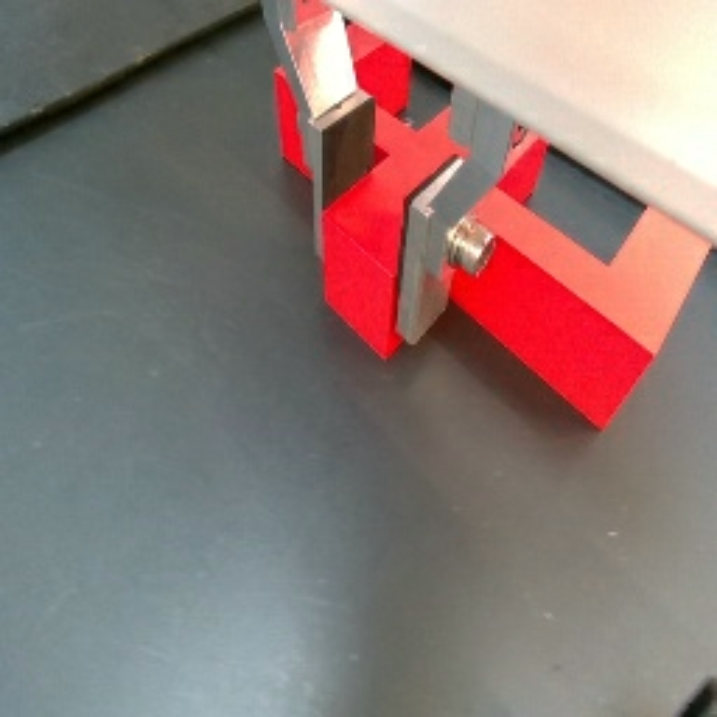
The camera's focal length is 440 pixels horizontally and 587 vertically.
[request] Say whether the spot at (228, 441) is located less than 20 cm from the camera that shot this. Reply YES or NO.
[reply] YES.
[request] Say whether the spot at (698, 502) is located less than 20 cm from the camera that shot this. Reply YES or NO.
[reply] YES.
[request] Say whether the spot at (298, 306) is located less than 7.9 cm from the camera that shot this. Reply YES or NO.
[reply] NO.
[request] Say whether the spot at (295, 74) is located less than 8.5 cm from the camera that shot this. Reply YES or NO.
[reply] NO.
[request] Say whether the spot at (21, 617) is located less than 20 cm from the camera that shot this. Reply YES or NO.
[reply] YES.
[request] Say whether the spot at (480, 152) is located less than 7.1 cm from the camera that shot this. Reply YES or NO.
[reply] NO.
